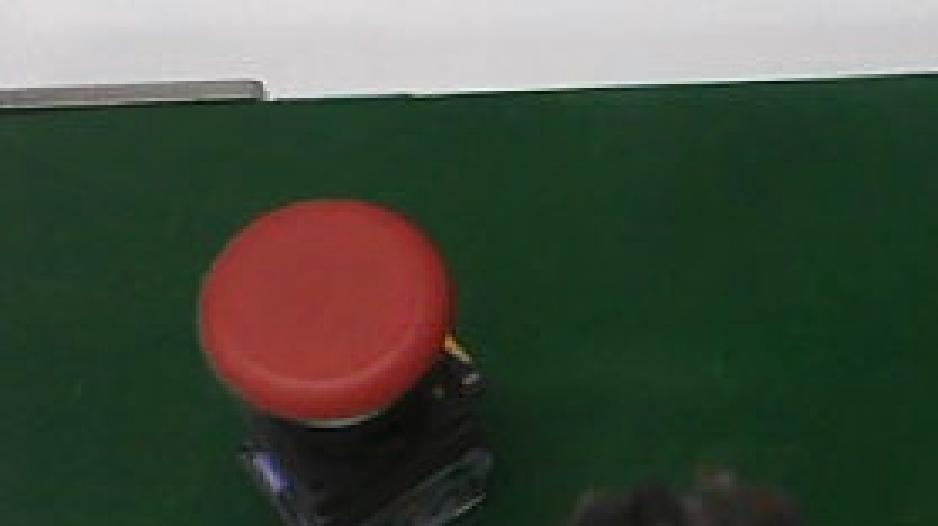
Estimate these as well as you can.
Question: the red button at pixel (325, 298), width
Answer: ~0.039m

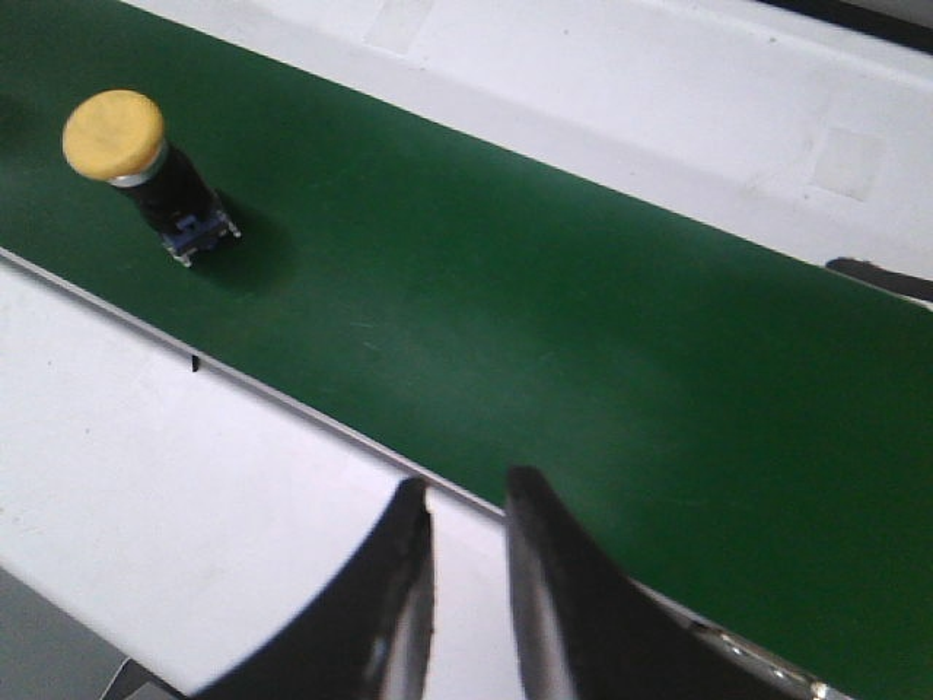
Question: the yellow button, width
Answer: ~0.038m

